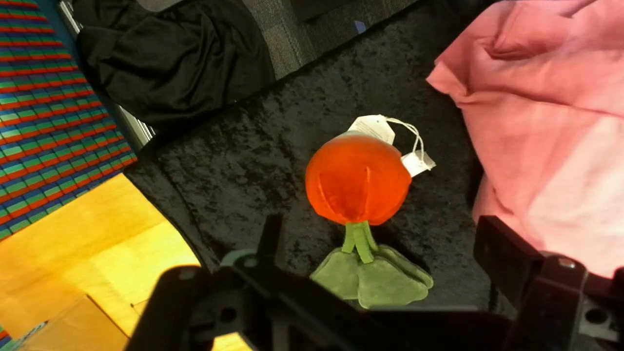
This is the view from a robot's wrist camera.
camera to the white tag seen at (373, 127) distance pls
[mm] A rough figure will do. Don't use digits.
Three hundred eleven millimetres.

Q: distance between pixel (487, 161) and the white tag seen at (373, 127) (mm)? A rough figure will do. Don't use digits.
Ninety-eight millimetres.

What's the distance to pixel (359, 308) from the camera position (mm)? A rough figure will do. Don't use digits.
Three hundred seventy-seven millimetres.

